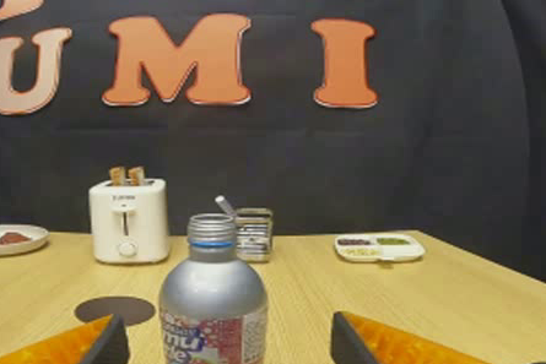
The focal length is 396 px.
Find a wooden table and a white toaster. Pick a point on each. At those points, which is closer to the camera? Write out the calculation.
Wooden table: at (503, 301), depth ≈ 39.8 cm
White toaster: at (129, 221), depth ≈ 66.3 cm
Compare the depths: 39.8 < 66.3
Answer: wooden table
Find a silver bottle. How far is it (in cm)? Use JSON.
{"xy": [212, 333], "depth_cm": 21.5}
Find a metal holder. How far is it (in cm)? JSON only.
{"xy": [254, 232], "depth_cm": 71.4}
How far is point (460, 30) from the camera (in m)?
0.806
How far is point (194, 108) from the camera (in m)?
0.908
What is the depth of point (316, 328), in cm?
40.6
